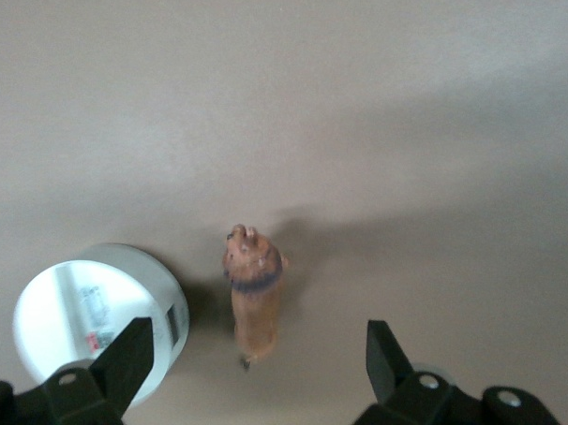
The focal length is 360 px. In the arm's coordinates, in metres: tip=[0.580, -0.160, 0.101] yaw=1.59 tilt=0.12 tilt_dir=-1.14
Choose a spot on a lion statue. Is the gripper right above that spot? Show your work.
Lion statue: at (253, 292)
Going straight down, the gripper lands at: (276, 295)
Error right in the image ≈ -0.010 m
Error up in the image ≈ 0.008 m
Image right, in the arm's axes = (cos(yaw), sin(yaw)) = (cos(1.59), sin(1.59)) = (-0.019, 1.000)
Image up, in the arm's axes = (-sin(yaw), cos(yaw)) = (-1.000, -0.019)
Move = error right × image right + error up × image up = -0.010 × (-0.019, 1.000) + 0.008 × (-1.000, -0.019) = (-0.008, -0.010) m
New position = tip + move = (0.580, -0.160) + (-0.008, -0.010) = (0.572, -0.170) m
Distance to move = √((-0.008)² + (-0.010)²) = 0.013 m
Lined up (within 0.02 m)? 0.013 < 0.02, so yes
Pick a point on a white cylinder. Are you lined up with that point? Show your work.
White cylinder: at (97, 317)
Going straight down, the gripper lands at: (276, 295)
Error right in the image ≈ -0.131 m
Error up in the image ≈ -0.028 m
Image right, in the arm's axes = (cos(yaw), sin(yaw)) = (cos(1.59), sin(1.59)) = (-0.019, 1.000)
Image up, in the arm's axes = (-sin(yaw), cos(yaw)) = (-1.000, -0.019)
Move = error right × image right + error up × image up = -0.131 × (-0.019, 1.000) + (-0.028) × (-1.000, -0.019) = (0.030, -0.130) m
New position = tip + move = (0.580, -0.160) + (0.030, -0.130) = (0.610, -0.290) m
Distance to move = √(0.030² + (-0.130)²) = 0.133 m
Lined up (within 0.02 m)? 0.133 ≥ 0.02, so no
